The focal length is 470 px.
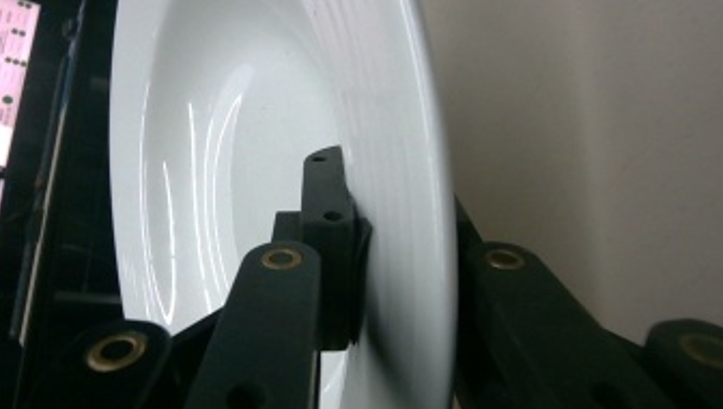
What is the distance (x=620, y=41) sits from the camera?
13.8cm

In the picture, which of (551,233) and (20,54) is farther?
(20,54)

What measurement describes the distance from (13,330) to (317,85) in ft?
4.993

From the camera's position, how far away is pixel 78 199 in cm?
158.7

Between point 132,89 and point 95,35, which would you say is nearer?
point 132,89

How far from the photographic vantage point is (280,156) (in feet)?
0.549

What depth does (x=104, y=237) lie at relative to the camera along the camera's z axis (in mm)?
1642

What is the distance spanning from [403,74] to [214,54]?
13.1 cm

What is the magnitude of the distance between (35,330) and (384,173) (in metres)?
1.207

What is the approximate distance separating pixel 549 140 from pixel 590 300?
50 millimetres

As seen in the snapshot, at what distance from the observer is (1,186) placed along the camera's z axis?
4.574 ft

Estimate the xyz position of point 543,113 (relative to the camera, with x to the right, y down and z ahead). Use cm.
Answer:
(5.9, -3.0, 15.4)

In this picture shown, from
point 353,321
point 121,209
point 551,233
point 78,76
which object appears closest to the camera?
point 353,321

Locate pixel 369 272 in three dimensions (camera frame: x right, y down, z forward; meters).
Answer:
(0.001, 0.012, 0.086)

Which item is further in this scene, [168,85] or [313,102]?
[168,85]

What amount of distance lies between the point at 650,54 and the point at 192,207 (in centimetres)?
17.1

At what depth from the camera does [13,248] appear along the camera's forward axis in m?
1.415

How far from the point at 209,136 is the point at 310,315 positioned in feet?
0.484

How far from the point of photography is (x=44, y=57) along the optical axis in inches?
57.69

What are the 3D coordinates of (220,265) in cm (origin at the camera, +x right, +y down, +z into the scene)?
(-6.1, 2.7, 19.9)

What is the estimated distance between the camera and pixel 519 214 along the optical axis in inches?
6.13

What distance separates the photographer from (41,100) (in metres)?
1.465

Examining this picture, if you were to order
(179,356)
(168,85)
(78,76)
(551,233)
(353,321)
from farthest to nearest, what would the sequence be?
(78,76) → (168,85) → (551,233) → (353,321) → (179,356)
